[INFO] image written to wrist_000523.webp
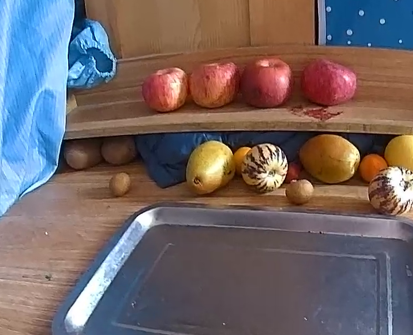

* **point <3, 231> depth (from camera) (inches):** 19
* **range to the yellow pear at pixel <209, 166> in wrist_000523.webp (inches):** 18
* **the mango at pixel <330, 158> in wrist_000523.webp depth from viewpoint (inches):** 18
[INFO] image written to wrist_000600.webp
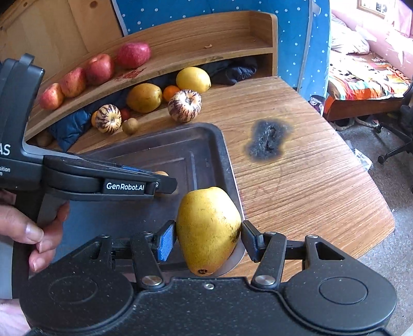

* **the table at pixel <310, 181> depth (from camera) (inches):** 8
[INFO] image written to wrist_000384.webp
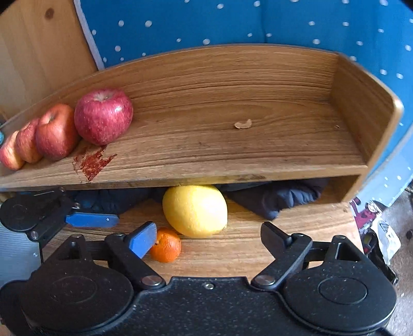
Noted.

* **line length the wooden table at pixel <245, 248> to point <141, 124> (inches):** 7
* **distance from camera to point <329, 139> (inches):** 6
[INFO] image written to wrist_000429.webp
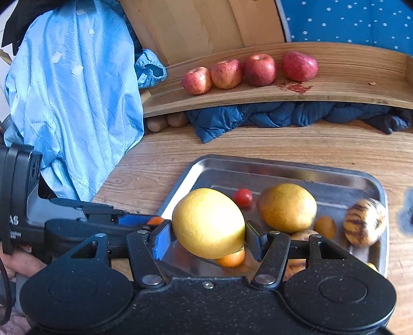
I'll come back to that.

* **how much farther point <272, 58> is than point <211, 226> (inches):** 7
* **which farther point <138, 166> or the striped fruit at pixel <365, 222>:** point <138, 166>
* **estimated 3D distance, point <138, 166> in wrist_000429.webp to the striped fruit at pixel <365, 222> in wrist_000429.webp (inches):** 16
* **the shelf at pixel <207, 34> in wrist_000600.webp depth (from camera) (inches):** 13
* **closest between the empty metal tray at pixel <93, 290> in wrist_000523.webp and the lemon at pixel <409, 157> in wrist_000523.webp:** empty metal tray
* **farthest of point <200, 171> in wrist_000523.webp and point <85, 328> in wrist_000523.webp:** point <200, 171> in wrist_000523.webp
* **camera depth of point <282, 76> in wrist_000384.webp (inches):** 7
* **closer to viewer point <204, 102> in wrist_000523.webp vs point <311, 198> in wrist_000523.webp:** point <311, 198> in wrist_000523.webp
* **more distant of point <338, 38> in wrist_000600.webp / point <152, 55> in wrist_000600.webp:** point <338, 38> in wrist_000600.webp
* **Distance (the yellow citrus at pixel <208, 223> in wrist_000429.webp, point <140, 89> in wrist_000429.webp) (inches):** 19
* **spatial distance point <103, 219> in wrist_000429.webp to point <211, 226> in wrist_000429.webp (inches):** 6
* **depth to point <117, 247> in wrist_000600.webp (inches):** 3
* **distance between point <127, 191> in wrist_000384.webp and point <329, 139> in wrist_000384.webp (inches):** 9
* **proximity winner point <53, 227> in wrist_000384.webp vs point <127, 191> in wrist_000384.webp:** point <53, 227> in wrist_000384.webp
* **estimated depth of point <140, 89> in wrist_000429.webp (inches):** 19
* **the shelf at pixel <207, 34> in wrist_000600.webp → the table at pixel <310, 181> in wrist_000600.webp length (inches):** 15
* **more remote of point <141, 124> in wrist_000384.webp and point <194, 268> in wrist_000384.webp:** point <141, 124> in wrist_000384.webp
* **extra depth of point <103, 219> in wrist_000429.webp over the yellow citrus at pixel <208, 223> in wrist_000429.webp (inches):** 3
